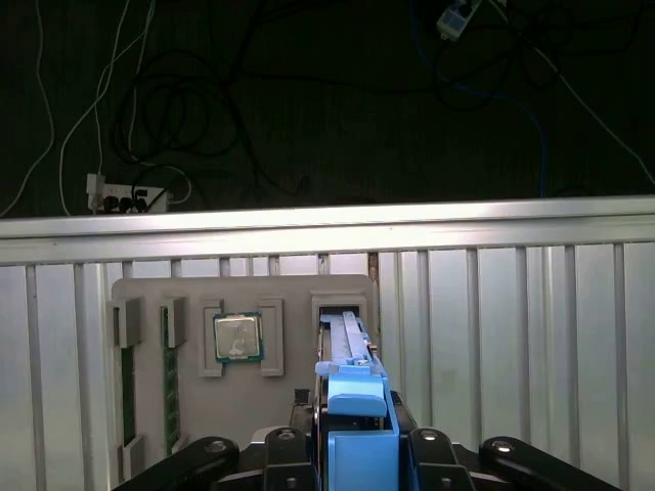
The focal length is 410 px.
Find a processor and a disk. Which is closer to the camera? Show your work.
Processor: at (237, 337), depth ≈ 30.5 cm
Disk: at (345, 343), depth ≈ 19.5 cm
Compare the depths: 19.5 < 30.5
Closer: disk
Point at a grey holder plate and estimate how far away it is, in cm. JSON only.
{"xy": [276, 397], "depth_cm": 31.5}
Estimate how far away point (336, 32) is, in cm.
113.8
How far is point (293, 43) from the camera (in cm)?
113.6
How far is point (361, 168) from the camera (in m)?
1.145
